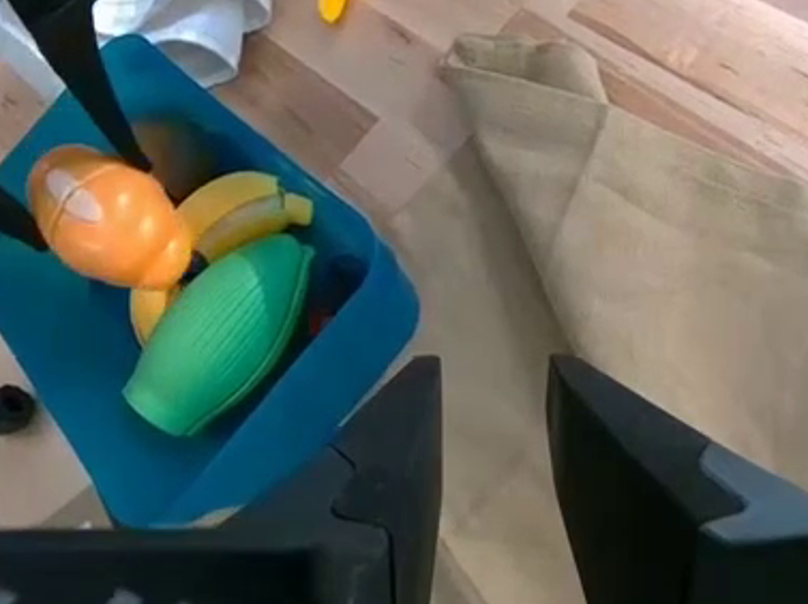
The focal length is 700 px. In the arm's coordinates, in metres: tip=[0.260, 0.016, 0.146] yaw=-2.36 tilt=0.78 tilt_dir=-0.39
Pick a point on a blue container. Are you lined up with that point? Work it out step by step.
Blue container: at (168, 478)
Where the gripper would land if it went straight down: (622, 456)
Offset right in the picture ≈ -0.157 m
Offset up in the picture ≈ -0.009 m
Picture right, in the arm's axes = (cos(yaw), sin(yaw)) = (cos(-2.36), sin(-2.36)) = (-0.710, -0.704)
Picture up, in the arm's axes = (-sin(yaw), cos(yaw)) = (0.704, -0.710)
Move = offset right · picture right + offset up · picture up = -0.157 · (-0.710, -0.704) + (-0.009) · (0.704, -0.710) = (0.105, 0.117) m
New position = tip + move = (0.260, 0.016) + (0.105, 0.117) = (0.365, 0.133) m
Distance to move = √(0.105² + 0.117²) = 0.157 m
Lined up (within 0.02 m)? 0.157 ≥ 0.02, so no
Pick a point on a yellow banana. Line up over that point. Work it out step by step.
Yellow banana: at (238, 208)
Where the gripper would land if it went straight down: (622, 456)
Offset right in the picture ≈ -0.144 m
Offset up in the picture ≈ 0.101 m
Picture right, in the arm's axes = (cos(yaw), sin(yaw)) = (cos(-2.36), sin(-2.36)) = (-0.710, -0.704)
Picture up, in the arm's axes = (-sin(yaw), cos(yaw)) = (0.704, -0.710)
Move = offset right · picture right + offset up · picture up = -0.144 · (-0.710, -0.704) + 0.101 · (0.704, -0.710) = (0.173, 0.030) m
New position = tip + move = (0.260, 0.016) + (0.173, 0.030) = (0.433, 0.046) m
Distance to move = √(0.173² + 0.030²) = 0.176 m
Already lined up (within 0.02 m)? 0.176 ≥ 0.02, so no
